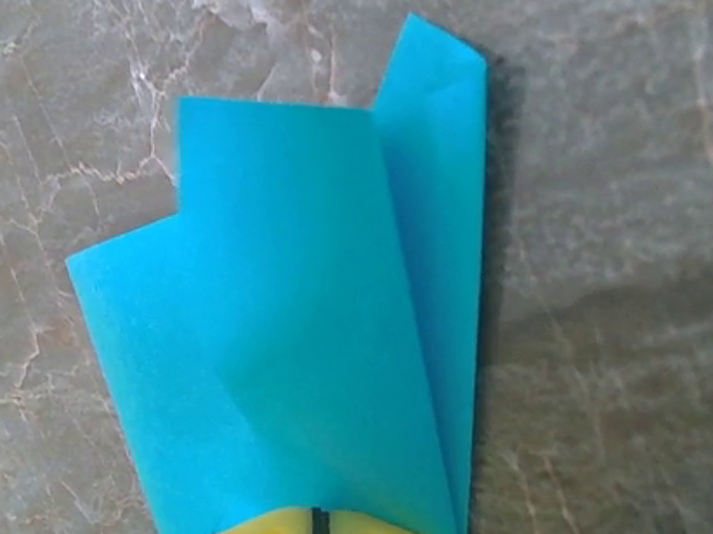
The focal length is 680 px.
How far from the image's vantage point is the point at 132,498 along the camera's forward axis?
12.4 cm

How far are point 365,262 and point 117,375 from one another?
65mm

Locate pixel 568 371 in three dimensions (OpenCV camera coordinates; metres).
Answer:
(0.021, 0.010, 0.068)

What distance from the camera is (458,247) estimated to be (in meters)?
0.068

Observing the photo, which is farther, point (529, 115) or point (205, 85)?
point (205, 85)

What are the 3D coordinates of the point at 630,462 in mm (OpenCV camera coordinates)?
(26, 19, 66)

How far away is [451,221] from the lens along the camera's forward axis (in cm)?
6.8

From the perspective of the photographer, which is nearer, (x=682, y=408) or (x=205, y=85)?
(x=682, y=408)

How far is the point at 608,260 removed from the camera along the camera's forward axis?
63 mm

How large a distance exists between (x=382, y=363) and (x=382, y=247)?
1.3cm

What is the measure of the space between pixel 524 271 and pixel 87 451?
3.98 inches

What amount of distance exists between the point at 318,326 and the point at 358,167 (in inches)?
0.69

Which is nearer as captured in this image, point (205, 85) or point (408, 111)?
point (408, 111)

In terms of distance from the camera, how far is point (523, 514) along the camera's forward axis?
0.244 feet

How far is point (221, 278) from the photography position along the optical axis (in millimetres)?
72

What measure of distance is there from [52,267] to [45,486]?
5.6 centimetres

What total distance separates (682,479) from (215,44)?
0.071 meters

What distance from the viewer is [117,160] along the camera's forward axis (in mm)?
103

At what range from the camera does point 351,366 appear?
74 mm

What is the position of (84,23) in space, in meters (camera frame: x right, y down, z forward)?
(-0.041, -0.037, 0.101)

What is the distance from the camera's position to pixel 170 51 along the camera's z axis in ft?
0.298
